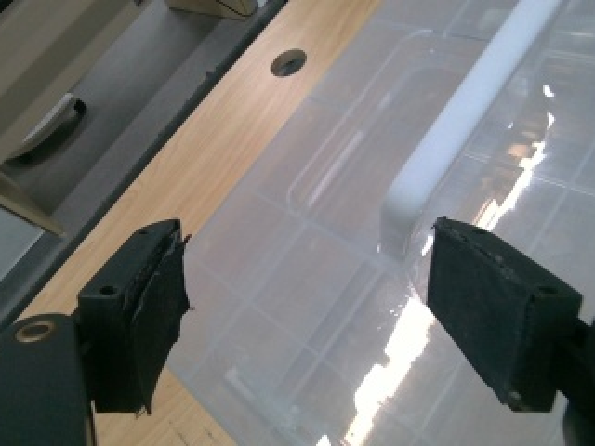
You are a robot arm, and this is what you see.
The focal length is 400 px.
More than 20 cm between the camera and the spot at pixel column 67, row 326? Answer yes or no.
no
What distance separates the spot at pixel column 480, row 75 from the camera?
14 cm
Range to the spot at pixel column 160, row 209?
48 cm
Is the spot at pixel column 171, row 47 at a shallower depth than the spot at pixel column 229, row 181? Answer yes or no.
no
Distance of the spot at pixel column 469, row 279 from the lens?
9 cm
Say whether the spot at pixel column 127, row 62 is located less than 95 cm from the camera that shot this. Answer yes or no.
no
